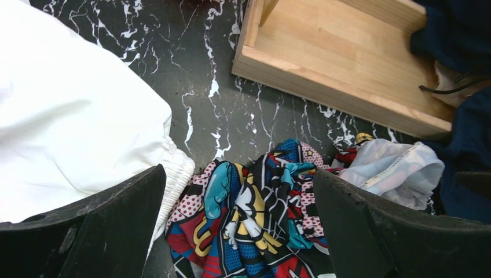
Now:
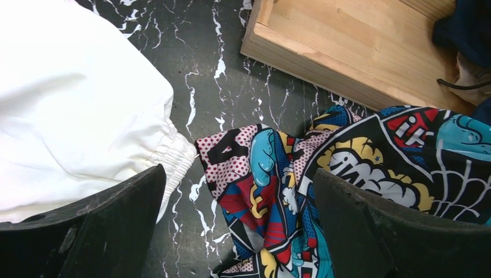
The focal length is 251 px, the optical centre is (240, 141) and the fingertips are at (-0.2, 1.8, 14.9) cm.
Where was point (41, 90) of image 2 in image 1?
[52, 116]
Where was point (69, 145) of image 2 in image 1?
[77, 164]
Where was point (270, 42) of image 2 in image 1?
[257, 61]
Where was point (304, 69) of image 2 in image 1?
[291, 84]
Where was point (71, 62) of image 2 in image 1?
[78, 90]
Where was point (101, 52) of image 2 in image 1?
[104, 80]
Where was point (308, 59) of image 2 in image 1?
[293, 74]
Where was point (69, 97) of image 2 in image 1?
[77, 120]
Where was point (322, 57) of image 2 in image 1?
[306, 71]
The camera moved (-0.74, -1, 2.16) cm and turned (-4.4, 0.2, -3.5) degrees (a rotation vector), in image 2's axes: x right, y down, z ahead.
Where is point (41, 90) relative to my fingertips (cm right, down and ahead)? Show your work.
Same point in image 1: (52, 116)
Lens distortion: small
Without the rotation = (52, 116) rotated by (4.4, -0.2, 3.5) degrees = (51, 85)
Disparity in x = 51 − 41 = 10 px
Pixels from centre = 51 − 240 = -189 px
Depth = (focal length × move right − pixels from centre × move ahead) ÷ disparity = (251 × (-0.74) − (-189) × 2.16) ÷ 10 = (-185.74 − (-408.24)) ÷ 10 = 222.5 ÷ 10 = 22.2 cm
Right of the camera ≈ -17.9 cm
Down from the camera ≈ -4.6 cm
From the fingertips = (right, down, depth) − fingertips = (-17.9, -4.6, 22.2) − (-0.2, 1.8, 14.9) = (-17.7, -6.4, 7.3) cm
Between the fingers? no
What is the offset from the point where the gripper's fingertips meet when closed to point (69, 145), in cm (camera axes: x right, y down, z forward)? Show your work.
Same point in image 1: (77, 164)
Lens distortion: small
Without the rotation = (77, 164) rotated by (4.4, -0.2, 3.5) degrees = (76, 135)
Disparity in y = 135 − 145 = -10 px
Pixels from centre = 135 − 141 = -6 px
Depth = (focal length × move down − pixels from centre × move ahead) ÷ disparity = (251 × (-1) − (-6) × 2.16) ÷ (-10) = (-251 − (-12.96)) ÷ (-10) = -238.04 ÷ (-10) = 23.8 cm
Right of the camera ≈ -16.5 cm
Down from the camera ≈ 0.3 cm
From the fingertips = (right, down, depth) − fingertips = (-16.5, 0.3, 23.8) − (-0.2, 1.8, 14.9) = (-16.3, -1.5, 8.9) cm
Between the fingers? no
